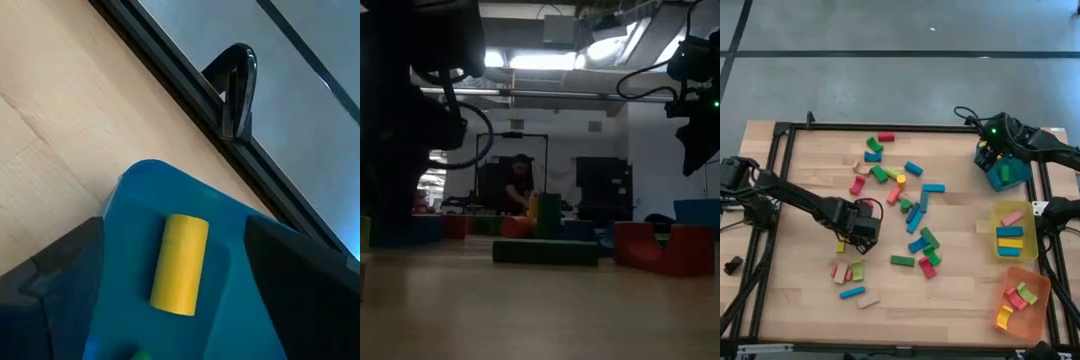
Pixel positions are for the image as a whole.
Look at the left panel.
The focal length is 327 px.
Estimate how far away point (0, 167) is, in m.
0.209
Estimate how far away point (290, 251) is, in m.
0.078
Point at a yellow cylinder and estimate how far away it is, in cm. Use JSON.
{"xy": [178, 262], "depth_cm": 21.6}
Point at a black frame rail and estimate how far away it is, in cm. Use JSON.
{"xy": [222, 130], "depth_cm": 24.0}
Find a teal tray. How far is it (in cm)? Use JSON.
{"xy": [141, 200], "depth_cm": 22.9}
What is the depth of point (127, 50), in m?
0.252
